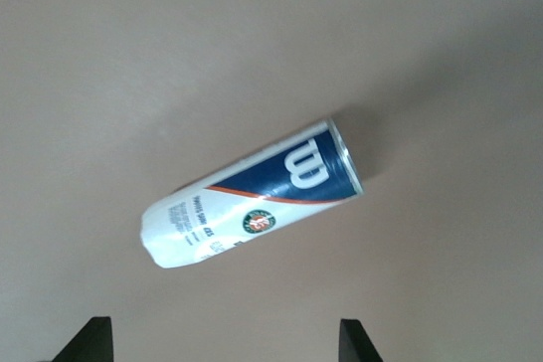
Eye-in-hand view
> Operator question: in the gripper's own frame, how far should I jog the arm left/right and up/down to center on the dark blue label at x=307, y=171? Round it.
0.06 metres to the right and 0.07 metres up.
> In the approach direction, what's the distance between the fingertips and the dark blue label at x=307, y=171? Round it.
0.16 metres.
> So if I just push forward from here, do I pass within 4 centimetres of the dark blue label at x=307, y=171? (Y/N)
N.
